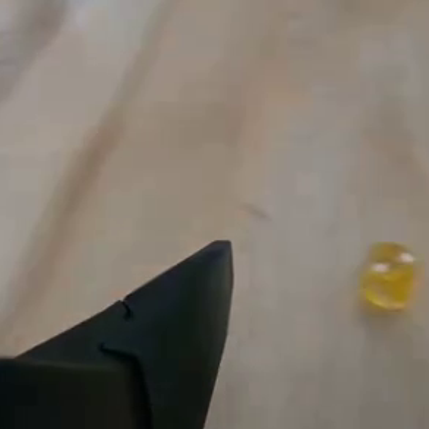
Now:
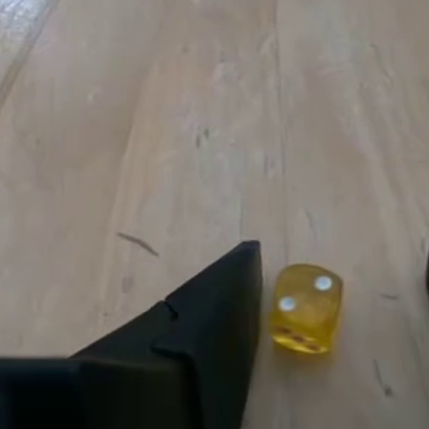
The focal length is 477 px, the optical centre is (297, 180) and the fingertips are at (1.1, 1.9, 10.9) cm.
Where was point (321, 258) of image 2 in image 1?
[395, 242]
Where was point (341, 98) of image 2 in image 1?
[409, 126]
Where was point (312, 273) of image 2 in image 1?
[396, 249]
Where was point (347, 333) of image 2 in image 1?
[420, 295]
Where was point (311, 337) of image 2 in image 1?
[391, 296]
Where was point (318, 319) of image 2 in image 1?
[398, 284]
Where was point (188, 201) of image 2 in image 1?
[294, 186]
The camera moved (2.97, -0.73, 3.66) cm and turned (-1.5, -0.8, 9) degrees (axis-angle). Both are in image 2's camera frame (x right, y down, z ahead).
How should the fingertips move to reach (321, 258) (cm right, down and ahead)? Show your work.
Same point in image 1: (395, 242)
Lens distortion: small
With the camera's turn undone = (395, 242) rotated by (1.5, 0.8, -9) degrees = (409, 213)
Shift in x = 409 − 321 = 88 px
Pixels from centre = 409 − 297 = 112 px
Depth = (focal length × move right − pixels from centre × move ahead) ÷ shift = (477 × 2.97 − 112 × 3.66) ÷ 88 = (1416.69 − 409.92) ÷ 88 = 1006.77 ÷ 88 = 11.4 cm
Right of the camera = (x − centre x) × depth ÷ focal length = (321 − 297) × 11.4 ÷ 477 = 0.6 cm
Down from the camera = (y − centre y) × depth ÷ focal length = (258 − 180) × 11.4 ÷ 477 = 1.9 cm
From the fingertips = (right, down, depth) − fingertips = (0.6, 1.9, 11.4) − (1.1, 1.9, 10.9) = (-0.5, 0.0, 0.5) cm
Between the fingers? maybe
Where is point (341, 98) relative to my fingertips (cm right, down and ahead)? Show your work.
Same point in image 1: (409, 126)
Lens distortion: small
With the camera's turn undone = (409, 126) rotated by (1.5, 0.8, -9) degrees = (406, 96)
Shift in x = 406 − 341 = 65 px
Pixels from centre = 406 − 297 = 109 px
Depth = (focal length × move right − pixels from centre × move ahead) ÷ shift = (477 × 2.97 − 109 × 3.66) ÷ 65 = (1416.69 − 398.94) ÷ 65 = 1017.75 ÷ 65 = 15.7 cm
Right of the camera = (x − centre x) × depth ÷ focal length = (341 − 297) × 15.7 ÷ 477 = 1.4 cm
Down from the camera = (y − centre y) × depth ÷ focal length = (98 − 180) × 15.7 ÷ 477 = -2.7 cm
From the fingertips = (right, down, depth) − fingertips = (1.4, -2.7, 15.7) − (1.1, 1.9, 10.9) = (0.3, -4.6, 4.8) cm
Between the fingers? no
